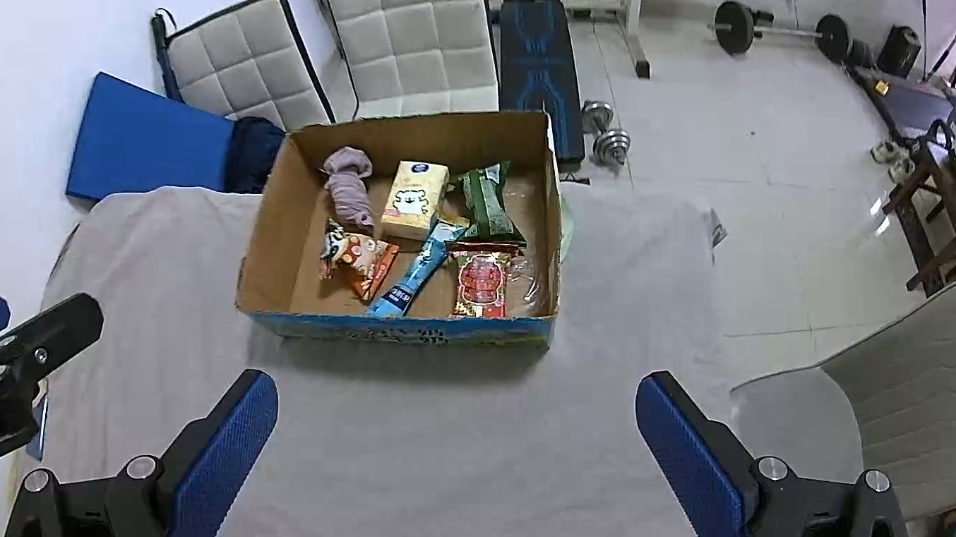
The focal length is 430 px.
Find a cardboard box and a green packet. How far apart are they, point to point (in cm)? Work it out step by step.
Cardboard box: pixel (283, 291), depth ~ 50.4 cm
Green packet: pixel (491, 224), depth ~ 46.2 cm
Offset in the image plane ~ 26.3 cm
Depth offset = 50.4 - 46.2 = 4.2 cm
Total distance = sqrt(offset in the image plane**2 + depth offset**2) = sqrt(26.3**2 + 4.2**2) = 26.6 cm
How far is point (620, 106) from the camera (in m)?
1.47
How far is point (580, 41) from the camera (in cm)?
170.8
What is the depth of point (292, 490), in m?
0.39
